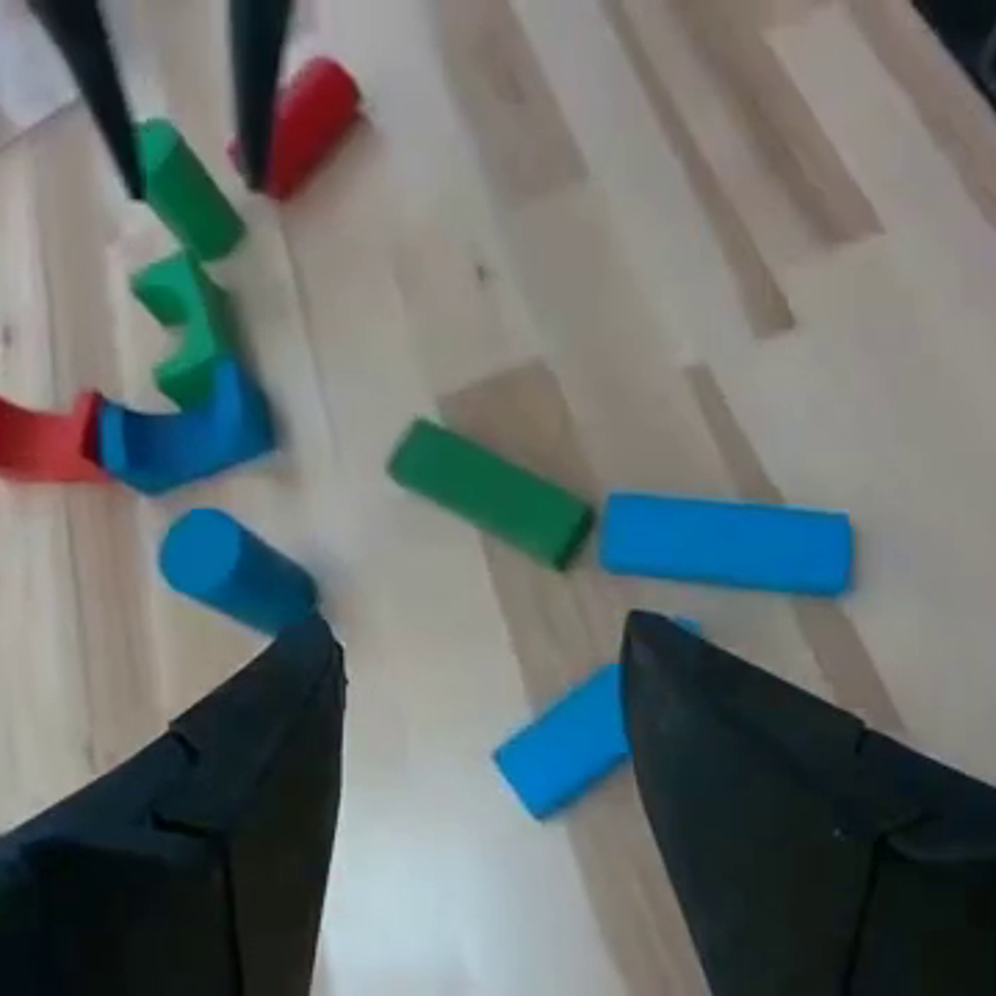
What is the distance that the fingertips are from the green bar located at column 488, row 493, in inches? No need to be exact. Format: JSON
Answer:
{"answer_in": 8}
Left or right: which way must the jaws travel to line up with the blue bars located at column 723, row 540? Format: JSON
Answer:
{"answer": "right"}
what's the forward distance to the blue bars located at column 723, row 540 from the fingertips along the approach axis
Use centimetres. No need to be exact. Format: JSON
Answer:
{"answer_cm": 17}
